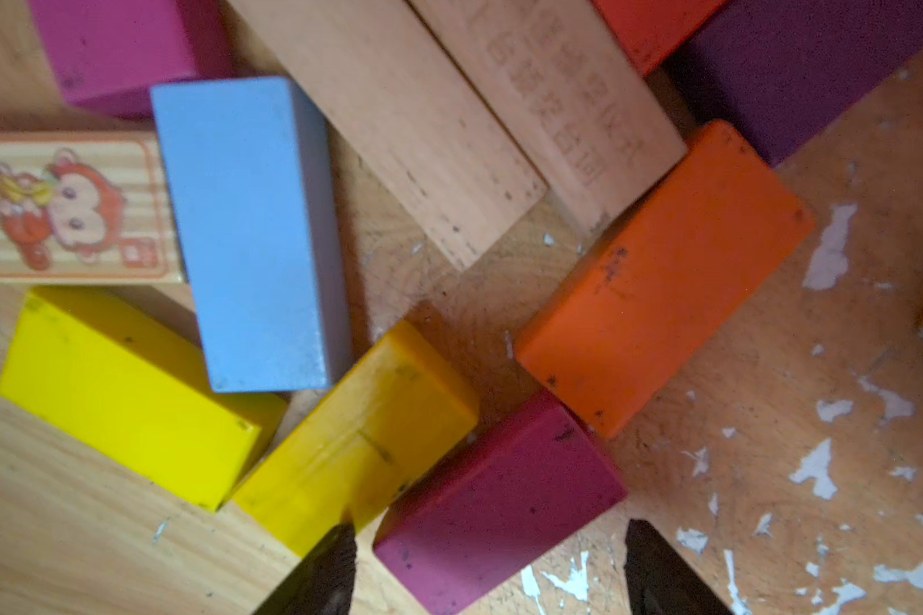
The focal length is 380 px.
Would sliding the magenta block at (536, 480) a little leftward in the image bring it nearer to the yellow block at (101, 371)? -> yes
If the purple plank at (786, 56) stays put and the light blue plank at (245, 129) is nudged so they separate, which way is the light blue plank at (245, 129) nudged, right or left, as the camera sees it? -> left
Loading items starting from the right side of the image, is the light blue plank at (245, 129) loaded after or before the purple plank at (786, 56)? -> after
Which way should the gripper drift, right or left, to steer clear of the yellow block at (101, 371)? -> right
